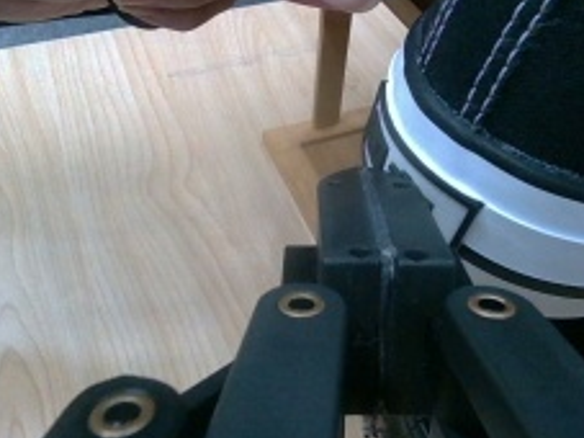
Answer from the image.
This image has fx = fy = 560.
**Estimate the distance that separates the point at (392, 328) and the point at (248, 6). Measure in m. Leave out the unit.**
0.495

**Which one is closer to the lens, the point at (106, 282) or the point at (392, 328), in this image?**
point at (392, 328)

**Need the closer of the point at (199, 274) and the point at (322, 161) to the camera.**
point at (199, 274)

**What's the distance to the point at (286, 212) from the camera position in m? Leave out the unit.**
0.369

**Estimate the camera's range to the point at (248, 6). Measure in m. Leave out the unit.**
0.522

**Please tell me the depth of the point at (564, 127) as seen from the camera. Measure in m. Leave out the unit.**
0.117

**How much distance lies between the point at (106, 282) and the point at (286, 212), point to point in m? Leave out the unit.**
0.119

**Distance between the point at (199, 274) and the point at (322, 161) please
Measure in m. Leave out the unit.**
0.118

